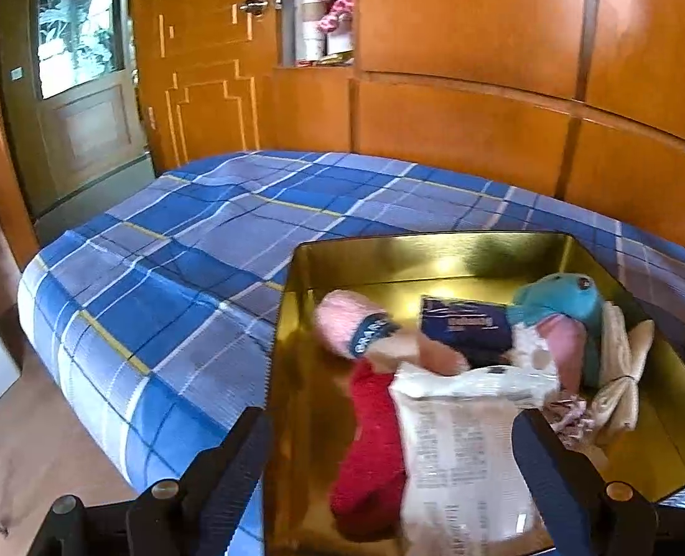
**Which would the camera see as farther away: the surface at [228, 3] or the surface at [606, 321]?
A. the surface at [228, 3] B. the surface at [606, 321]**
A. the surface at [228, 3]

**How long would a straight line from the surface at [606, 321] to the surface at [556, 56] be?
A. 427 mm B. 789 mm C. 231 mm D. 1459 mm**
A. 427 mm

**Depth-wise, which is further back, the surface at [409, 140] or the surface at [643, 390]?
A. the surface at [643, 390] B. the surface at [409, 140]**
B. the surface at [409, 140]

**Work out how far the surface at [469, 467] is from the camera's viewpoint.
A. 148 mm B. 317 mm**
A. 148 mm

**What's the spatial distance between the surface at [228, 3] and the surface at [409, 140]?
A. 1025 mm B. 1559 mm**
A. 1025 mm

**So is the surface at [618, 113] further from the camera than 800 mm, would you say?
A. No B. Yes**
A. No

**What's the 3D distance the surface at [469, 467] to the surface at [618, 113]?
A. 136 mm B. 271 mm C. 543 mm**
C. 543 mm

